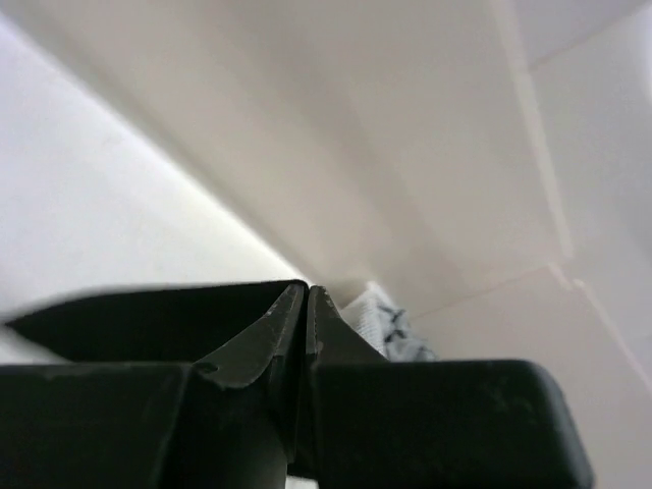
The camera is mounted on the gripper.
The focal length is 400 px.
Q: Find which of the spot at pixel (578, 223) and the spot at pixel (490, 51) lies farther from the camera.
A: the spot at pixel (578, 223)
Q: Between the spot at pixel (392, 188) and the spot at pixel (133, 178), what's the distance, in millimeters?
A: 451 millimetres
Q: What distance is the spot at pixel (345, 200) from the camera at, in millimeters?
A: 776 millimetres
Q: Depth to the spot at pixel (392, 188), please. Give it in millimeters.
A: 761 millimetres
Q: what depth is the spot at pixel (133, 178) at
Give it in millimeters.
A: 561 millimetres
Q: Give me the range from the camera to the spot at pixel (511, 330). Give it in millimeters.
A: 946 millimetres
